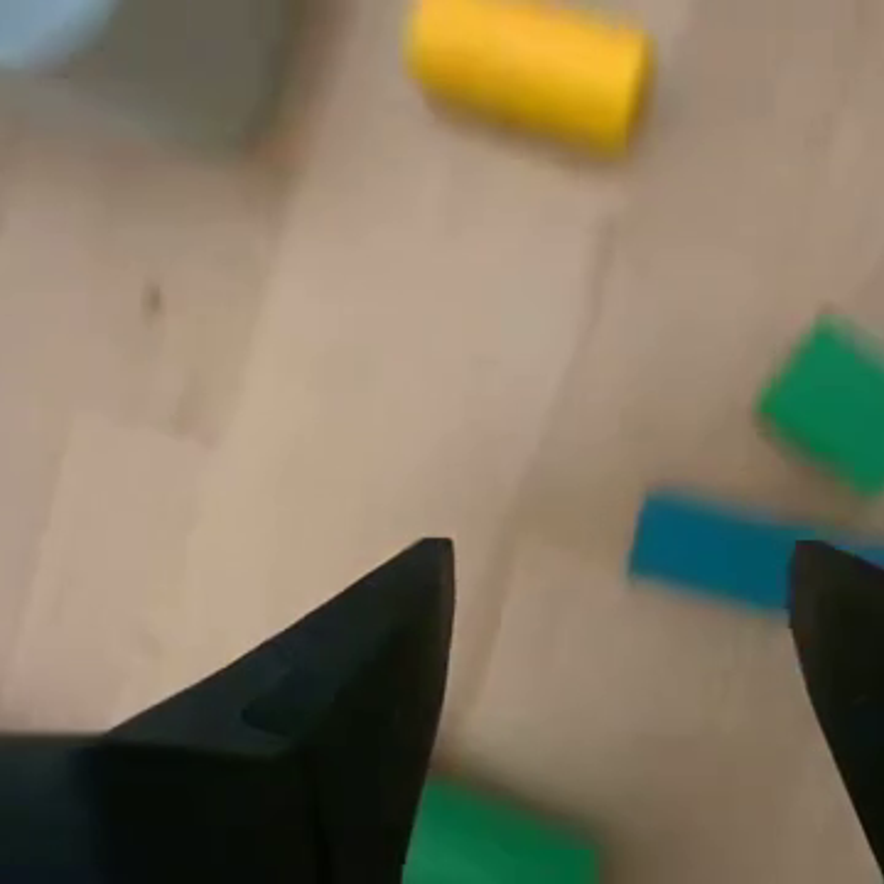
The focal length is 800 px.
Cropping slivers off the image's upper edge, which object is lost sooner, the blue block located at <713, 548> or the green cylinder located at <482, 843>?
the blue block
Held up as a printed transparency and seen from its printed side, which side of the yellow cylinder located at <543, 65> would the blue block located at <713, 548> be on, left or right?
right
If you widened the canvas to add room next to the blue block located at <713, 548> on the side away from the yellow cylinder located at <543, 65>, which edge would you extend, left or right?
right
